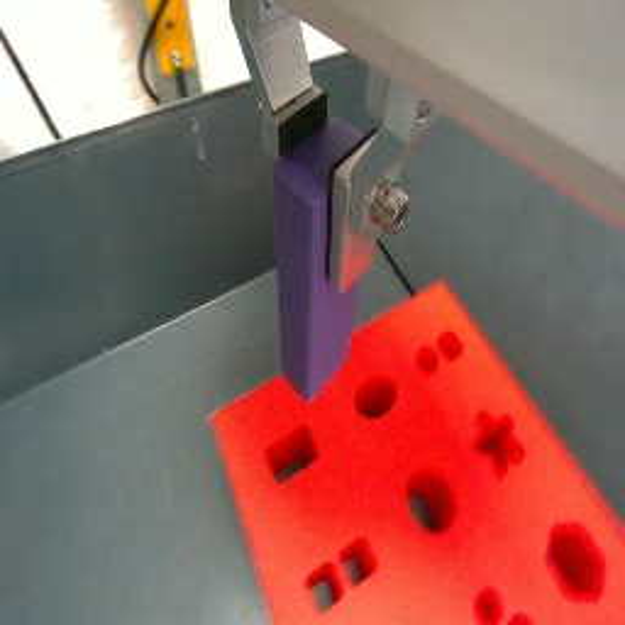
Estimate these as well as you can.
> camera to the surface at (457,384) distance pls
31.0 cm.
> camera to the surface at (601,367) distance pls
29.9 cm.
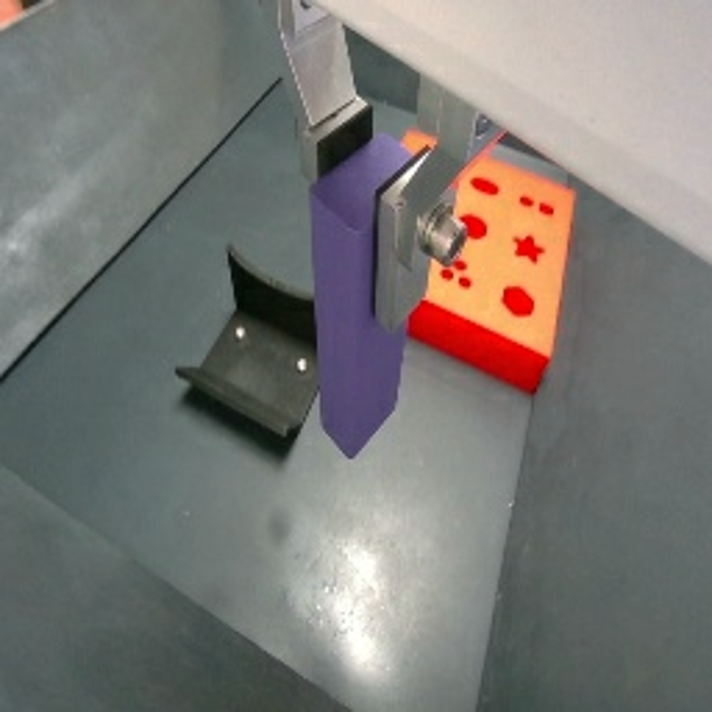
> camera to the surface at (457,404) distance pls
45.1 cm.
> camera to the surface at (257,440) distance pls
42.1 cm.
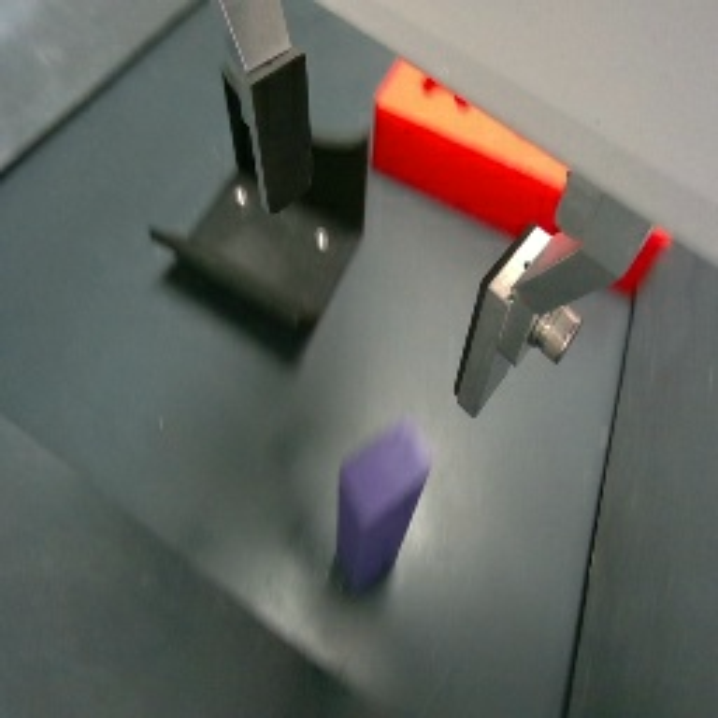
> camera to the surface at (433,666) distance pls
23.3 cm.
> camera to the surface at (186,696) distance pls
18.4 cm.
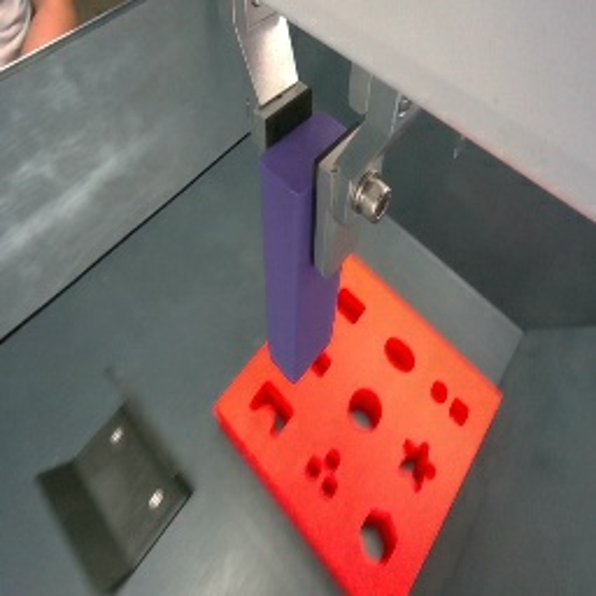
> camera to the surface at (61,487) distance pls
37.8 cm.
> camera to the surface at (108,380) distance pls
45.4 cm.
